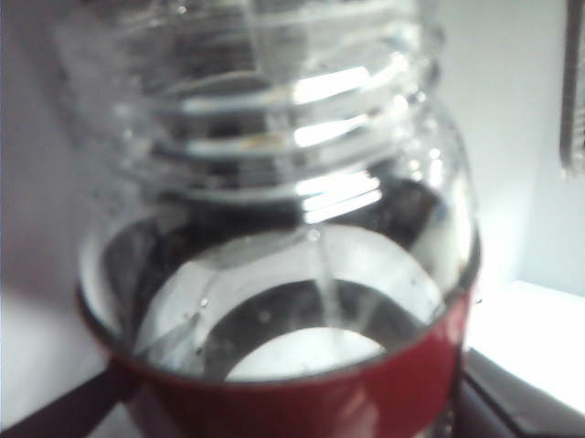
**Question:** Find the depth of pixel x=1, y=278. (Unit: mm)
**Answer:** About 132 millimetres

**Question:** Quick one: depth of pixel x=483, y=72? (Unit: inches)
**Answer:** About 9.1 inches

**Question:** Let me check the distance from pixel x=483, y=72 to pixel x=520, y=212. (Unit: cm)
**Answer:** About 8.5 centimetres

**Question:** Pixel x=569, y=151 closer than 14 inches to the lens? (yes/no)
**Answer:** Yes

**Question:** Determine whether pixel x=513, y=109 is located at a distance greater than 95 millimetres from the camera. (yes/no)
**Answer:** Yes

